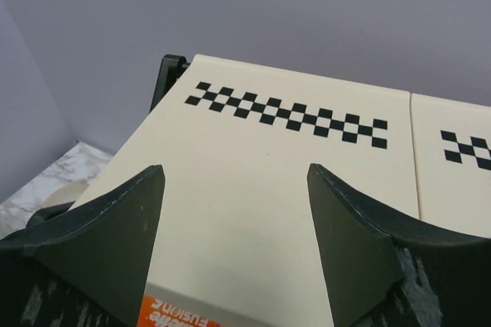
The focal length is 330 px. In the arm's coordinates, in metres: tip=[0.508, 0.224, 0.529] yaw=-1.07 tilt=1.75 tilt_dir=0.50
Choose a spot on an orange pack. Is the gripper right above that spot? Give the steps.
Orange pack: pixel (158, 314)
Spot straight below the gripper: (234, 256)
Error right in the picture ≈ -0.078 m
Error up in the picture ≈ 0.034 m (measured parallel to the ground, though from here the point appears below the landing spot)
Picture right, in the arm's axes = (cos(yaw), sin(yaw)) = (cos(-1.07), sin(-1.07)) = (0.480, -0.877)
Picture up, in the arm's axes = (-sin(yaw), cos(yaw)) = (0.877, 0.480)
Move = error right × picture right + error up × picture up = -0.078 × (0.480, -0.877) + 0.034 × (0.877, 0.480) = (-0.008, 0.085) m
New position = tip + move = (0.508, 0.224) + (-0.008, 0.085) = (0.500, 0.309) m
Length of the move = √((-0.008)² + 0.085²) = 0.085 m
Lined up (within 0.02 m)? 0.085 ≥ 0.02, so no
